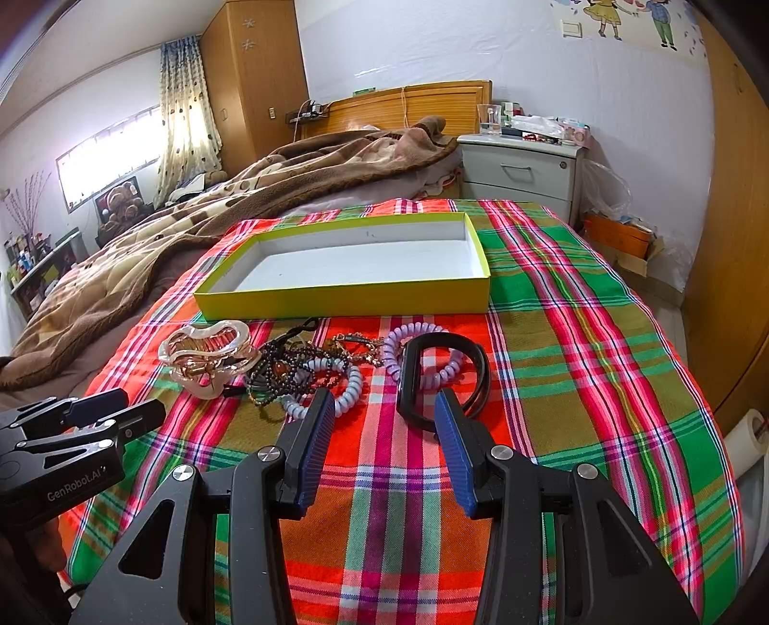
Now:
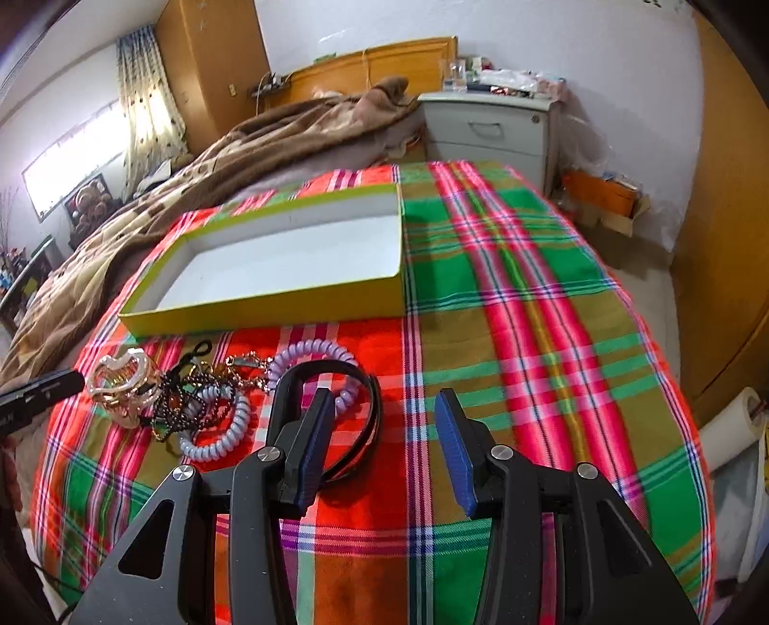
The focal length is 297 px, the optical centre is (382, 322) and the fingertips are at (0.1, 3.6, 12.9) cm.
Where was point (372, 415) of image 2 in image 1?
[482, 375]
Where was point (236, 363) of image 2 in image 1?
[346, 339]
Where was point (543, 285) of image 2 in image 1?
[585, 298]
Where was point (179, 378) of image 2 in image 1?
[284, 348]
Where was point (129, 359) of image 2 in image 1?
[222, 328]
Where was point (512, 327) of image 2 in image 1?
[567, 324]
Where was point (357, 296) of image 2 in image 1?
[454, 292]
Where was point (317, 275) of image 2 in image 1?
[407, 275]
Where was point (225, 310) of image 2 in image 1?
[318, 296]
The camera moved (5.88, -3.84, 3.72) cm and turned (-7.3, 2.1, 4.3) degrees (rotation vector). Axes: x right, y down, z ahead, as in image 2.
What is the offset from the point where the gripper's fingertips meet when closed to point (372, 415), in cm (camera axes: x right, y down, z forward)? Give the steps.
Match in image 1: (482, 375)
Lens distortion: small
Corrected for the turn = (482, 375) rotated by (7.3, -2.1, -4.3) degrees = (471, 329)
Disparity in x = 471 − 372 = 99 px
Pixels from centre = 471 − 382 = 89 px
Depth = (focal length × move right − pixels from centre × move ahead) / disparity = (297 × 5.88 − 89 × 3.72) / 99 = (1746.36 − 331.08) / 99 = 1415.28 / 99 = 14.3 cm
Right of the camera = (x − centre x) × depth / focal length = (372 − 382) × 14.3 / 297 = -0.5 cm
Down from the camera = (y − centre y) × depth / focal length = (415 − 322) × 14.3 / 297 = 4.5 cm
From the fingertips = (right, down, depth) − fingertips = (-0.5, 4.5, 14.3) − (0.1, 3.6, 12.9) = (-0.6, 0.9, 1.4) cm
If I closed now, would that point be between the fingertips? maybe
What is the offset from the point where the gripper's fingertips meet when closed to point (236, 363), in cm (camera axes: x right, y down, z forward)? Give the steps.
Match in image 1: (346, 339)
Lens distortion: too large to triangulate
Depth by eye ≈ 17.0 cm
Right of the camera ≈ -9.2 cm
Down from the camera ≈ 2.6 cm
From the fingertips = (right, down, depth) − fingertips = (-9.2, 2.6, 17.0) − (0.1, 3.6, 12.9) = (-9.3, -1.0, 4.1) cm
If I closed now, would that point be between the fingertips? no
